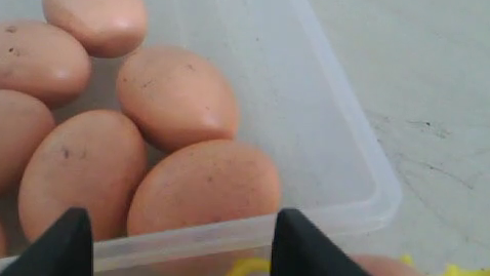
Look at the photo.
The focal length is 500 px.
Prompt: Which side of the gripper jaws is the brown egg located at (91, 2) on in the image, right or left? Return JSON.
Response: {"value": "left"}

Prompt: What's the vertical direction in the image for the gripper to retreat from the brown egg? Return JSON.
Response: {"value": "down"}

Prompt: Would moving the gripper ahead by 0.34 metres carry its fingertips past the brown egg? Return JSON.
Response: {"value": true}

